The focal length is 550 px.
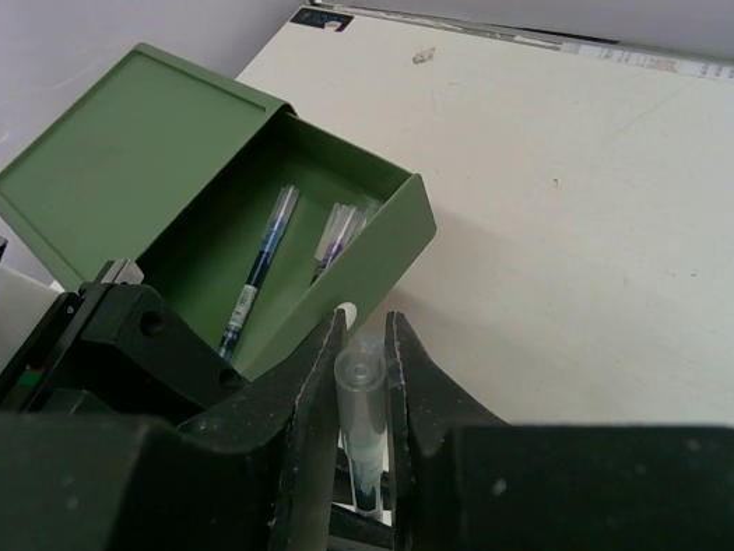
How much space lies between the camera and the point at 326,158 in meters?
0.395

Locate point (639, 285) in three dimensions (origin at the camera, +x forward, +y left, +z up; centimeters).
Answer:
(44.6, -22.8, -0.9)

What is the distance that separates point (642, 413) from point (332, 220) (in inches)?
10.64

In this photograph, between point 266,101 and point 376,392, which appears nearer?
point 376,392

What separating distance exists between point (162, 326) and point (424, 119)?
51.8 centimetres

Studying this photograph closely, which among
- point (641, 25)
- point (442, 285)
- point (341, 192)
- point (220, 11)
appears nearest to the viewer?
point (341, 192)

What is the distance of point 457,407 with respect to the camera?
0.084 metres

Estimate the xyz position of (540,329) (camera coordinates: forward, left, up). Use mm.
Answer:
(458, -147, -45)

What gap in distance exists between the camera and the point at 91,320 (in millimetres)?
155

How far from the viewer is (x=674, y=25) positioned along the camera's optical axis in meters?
0.546

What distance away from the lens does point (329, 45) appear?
76.0 cm

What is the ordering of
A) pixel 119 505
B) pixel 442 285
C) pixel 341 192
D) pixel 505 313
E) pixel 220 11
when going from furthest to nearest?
pixel 220 11
pixel 442 285
pixel 505 313
pixel 341 192
pixel 119 505

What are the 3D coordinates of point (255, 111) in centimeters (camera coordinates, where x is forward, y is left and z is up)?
(37.6, 7.6, 11.3)

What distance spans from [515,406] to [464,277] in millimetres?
129

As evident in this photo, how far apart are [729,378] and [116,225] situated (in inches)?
17.59

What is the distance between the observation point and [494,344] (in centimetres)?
46.7

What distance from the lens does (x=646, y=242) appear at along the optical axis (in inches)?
18.18

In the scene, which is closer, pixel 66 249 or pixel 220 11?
pixel 66 249

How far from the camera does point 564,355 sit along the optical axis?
1.446 ft

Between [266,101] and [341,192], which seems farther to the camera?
[341,192]

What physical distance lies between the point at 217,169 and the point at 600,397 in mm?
326

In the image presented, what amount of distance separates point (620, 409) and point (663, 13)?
0.411 m

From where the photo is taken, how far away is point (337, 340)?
0.123 metres
